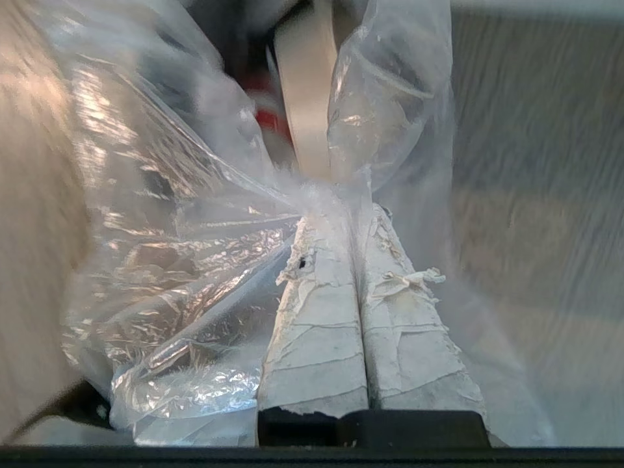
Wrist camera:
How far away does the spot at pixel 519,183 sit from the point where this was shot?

0.516 m

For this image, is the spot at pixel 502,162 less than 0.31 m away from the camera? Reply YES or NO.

NO

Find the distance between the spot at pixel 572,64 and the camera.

0.462 m

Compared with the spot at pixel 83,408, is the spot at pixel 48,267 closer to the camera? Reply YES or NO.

NO

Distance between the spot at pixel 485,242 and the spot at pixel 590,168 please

0.146 m

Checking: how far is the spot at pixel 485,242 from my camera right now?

0.549 m

